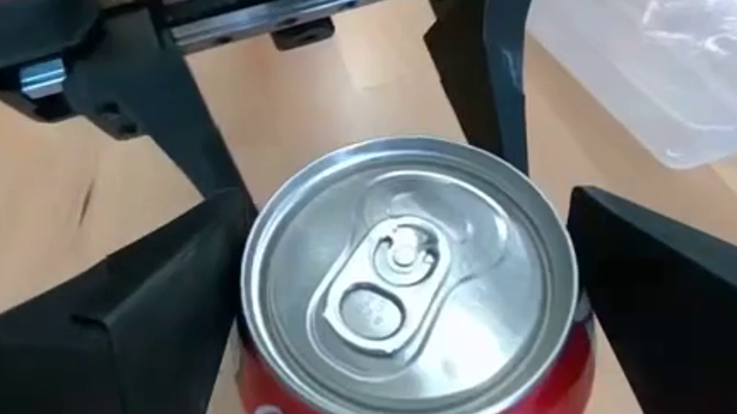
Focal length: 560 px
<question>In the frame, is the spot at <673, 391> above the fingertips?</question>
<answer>No.</answer>
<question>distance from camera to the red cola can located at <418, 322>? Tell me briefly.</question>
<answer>It's 87 mm away.</answer>
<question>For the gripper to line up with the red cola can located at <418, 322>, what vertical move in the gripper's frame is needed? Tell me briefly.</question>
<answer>Shift 3 mm down to line up.</answer>
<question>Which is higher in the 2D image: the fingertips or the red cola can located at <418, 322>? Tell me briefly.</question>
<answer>In the 2D image, the fingertips appear higher than the red cola can located at <418, 322>.</answer>
